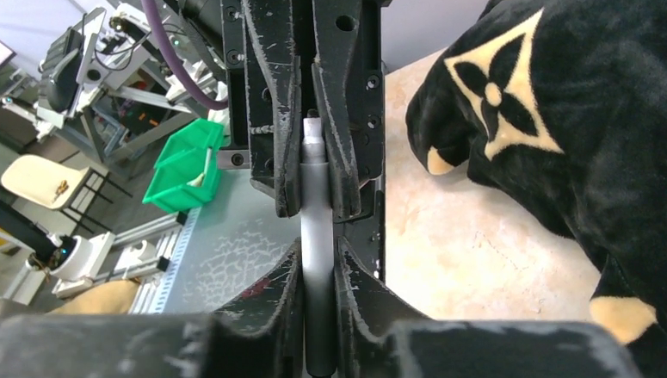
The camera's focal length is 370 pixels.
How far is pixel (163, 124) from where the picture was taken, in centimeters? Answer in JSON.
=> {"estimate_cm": 331.6}
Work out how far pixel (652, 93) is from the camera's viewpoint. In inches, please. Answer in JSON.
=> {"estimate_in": 10.0}
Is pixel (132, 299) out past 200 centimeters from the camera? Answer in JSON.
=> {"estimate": false}
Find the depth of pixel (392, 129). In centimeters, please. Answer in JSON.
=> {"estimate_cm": 66.6}
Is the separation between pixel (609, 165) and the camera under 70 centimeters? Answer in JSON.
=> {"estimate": true}
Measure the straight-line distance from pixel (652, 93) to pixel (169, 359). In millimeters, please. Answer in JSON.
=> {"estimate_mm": 334}
